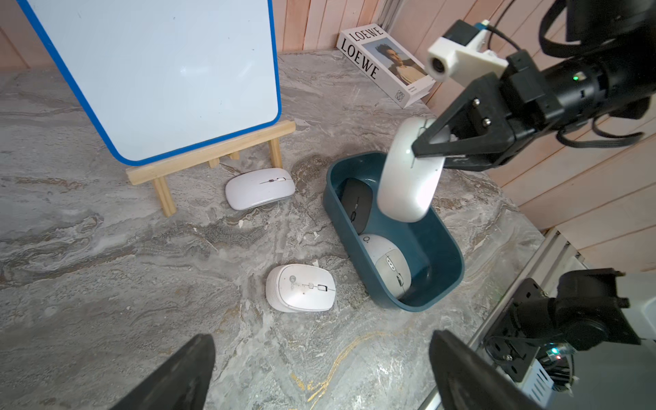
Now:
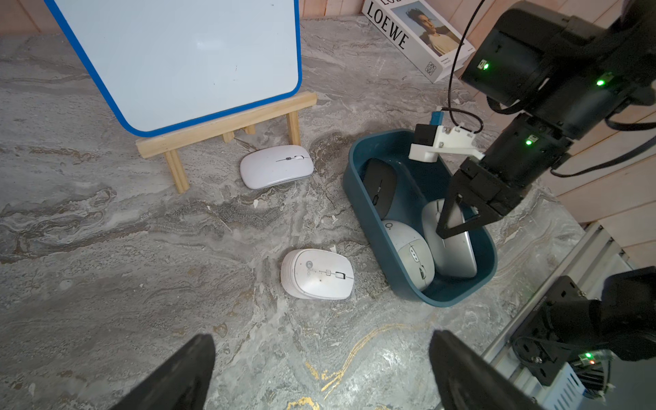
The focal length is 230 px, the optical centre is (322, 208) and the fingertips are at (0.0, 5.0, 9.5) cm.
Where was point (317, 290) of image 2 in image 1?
[301, 303]
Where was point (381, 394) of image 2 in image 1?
[365, 401]
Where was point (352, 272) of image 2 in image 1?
[334, 284]
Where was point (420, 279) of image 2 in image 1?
[398, 287]
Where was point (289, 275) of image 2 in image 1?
[274, 290]
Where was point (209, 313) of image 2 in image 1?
[196, 332]
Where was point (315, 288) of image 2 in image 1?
[299, 301]
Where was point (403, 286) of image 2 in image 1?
[381, 295]
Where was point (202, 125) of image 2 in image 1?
[190, 154]
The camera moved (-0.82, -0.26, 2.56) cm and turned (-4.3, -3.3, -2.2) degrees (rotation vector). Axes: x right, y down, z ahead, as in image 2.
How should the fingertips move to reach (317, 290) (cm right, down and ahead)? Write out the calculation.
Same point in image 1: (301, 303)
Lens distortion: small
Without the rotation = (301, 303) rotated by (4.3, 3.3, 2.2) degrees = (312, 282)
Shift in y = 282 - 290 = -8 px, too small to triangulate
Depth ≈ 27.7 cm
Right of the camera ≈ -0.6 cm
Down from the camera ≈ 9.3 cm
Offset = (right, down, depth) - fingertips = (-0.6, 9.3, 27.7) - (0.0, 5.0, 9.5) = (-0.6, 4.3, 18.2) cm
Between the fingers? no
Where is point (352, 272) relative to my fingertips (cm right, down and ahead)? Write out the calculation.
Same point in image 1: (334, 284)
Lens distortion: small
Without the rotation = (334, 284) rotated by (4.3, 3.3, 2.2) degrees = (344, 266)
Shift in x = 344 - 352 = -8 px, too small to triangulate
Depth ≈ 30.9 cm
Right of the camera ≈ 4.0 cm
Down from the camera ≈ 8.0 cm
Offset = (right, down, depth) - fingertips = (4.0, 8.0, 30.9) - (0.0, 5.0, 9.5) = (4.0, 3.0, 21.4) cm
Between the fingers? no
